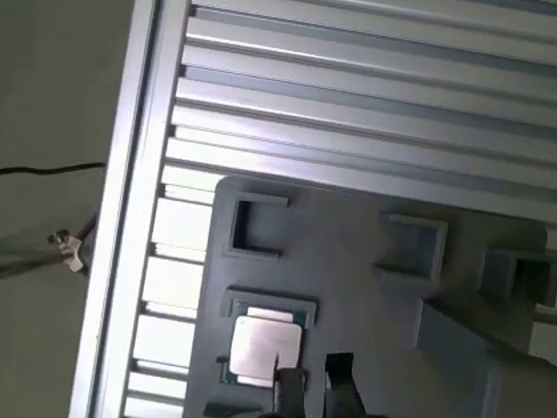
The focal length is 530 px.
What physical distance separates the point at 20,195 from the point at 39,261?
0.498m

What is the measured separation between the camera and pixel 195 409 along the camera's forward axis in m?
0.339

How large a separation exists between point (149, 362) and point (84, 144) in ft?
2.973

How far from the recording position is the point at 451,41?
0.346 metres

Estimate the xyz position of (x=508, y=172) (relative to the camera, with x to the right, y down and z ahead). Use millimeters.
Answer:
(150, -24, 345)

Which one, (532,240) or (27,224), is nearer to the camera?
(532,240)

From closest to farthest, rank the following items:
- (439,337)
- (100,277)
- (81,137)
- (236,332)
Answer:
(439,337) < (236,332) < (100,277) < (81,137)

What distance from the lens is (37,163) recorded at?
3.785ft

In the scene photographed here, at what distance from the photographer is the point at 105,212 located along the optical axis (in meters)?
0.347

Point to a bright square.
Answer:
[263,346]

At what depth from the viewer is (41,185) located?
3.785 feet

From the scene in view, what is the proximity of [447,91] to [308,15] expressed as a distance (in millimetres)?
103

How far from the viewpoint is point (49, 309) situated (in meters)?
1.155

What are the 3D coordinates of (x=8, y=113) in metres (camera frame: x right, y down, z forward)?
(-0.594, -0.210, 1.155)

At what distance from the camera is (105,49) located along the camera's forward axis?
115.5 cm

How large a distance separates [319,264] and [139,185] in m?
0.129

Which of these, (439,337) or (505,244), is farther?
(505,244)

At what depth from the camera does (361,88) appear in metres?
0.346
